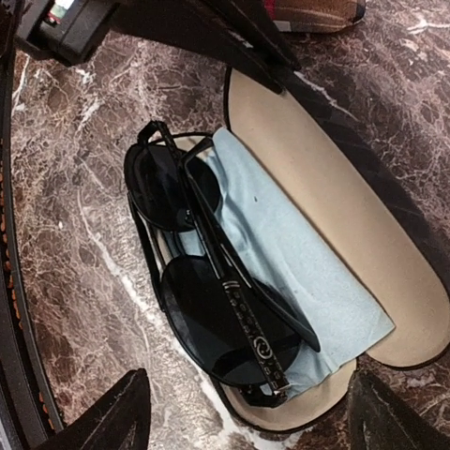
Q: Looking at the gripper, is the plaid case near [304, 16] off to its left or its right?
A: Right
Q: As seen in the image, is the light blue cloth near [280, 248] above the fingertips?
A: Yes
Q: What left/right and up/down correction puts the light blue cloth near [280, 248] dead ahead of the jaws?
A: 1.4 centimetres to the right, 1.6 centimetres up
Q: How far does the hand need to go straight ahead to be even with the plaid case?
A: 17.7 centimetres
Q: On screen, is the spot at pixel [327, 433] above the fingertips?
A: No
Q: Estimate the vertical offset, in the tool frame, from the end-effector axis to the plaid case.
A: 13.8 centimetres up
